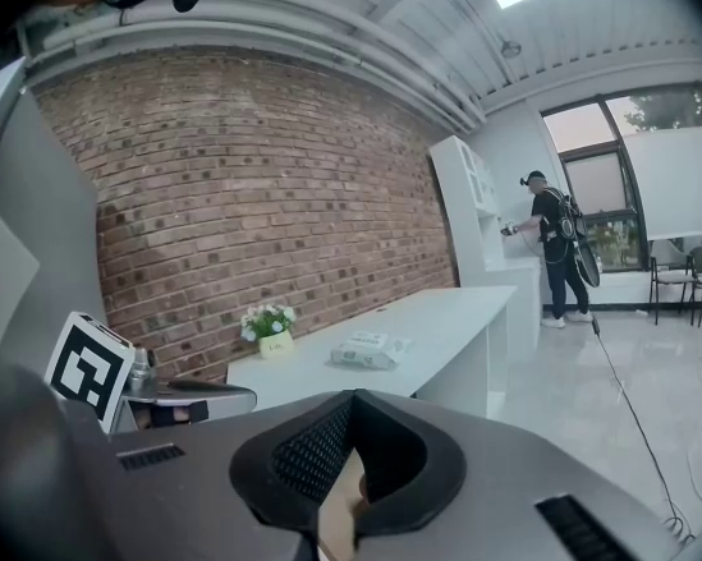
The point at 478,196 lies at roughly 1349 millimetres from the camera.
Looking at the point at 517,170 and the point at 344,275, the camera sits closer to the point at 344,275.
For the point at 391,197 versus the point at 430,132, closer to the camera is the point at 391,197.
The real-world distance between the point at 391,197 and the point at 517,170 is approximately 1946 millimetres.
